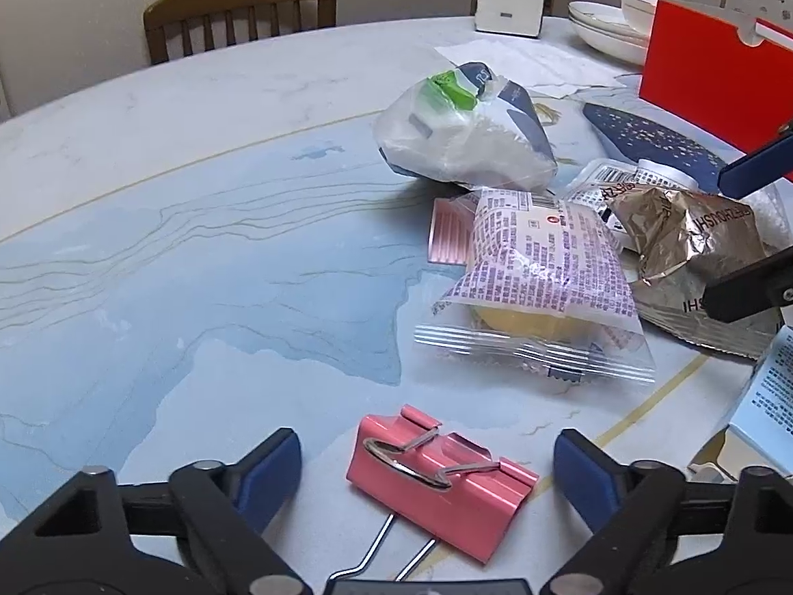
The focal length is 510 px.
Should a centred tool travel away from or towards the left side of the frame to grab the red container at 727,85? Away from.
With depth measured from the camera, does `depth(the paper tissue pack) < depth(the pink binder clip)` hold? No.
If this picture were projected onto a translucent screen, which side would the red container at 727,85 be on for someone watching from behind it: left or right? Left.
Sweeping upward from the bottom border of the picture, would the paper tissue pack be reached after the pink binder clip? Yes.
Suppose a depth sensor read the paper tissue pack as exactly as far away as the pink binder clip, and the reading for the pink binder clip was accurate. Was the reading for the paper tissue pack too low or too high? Too low.
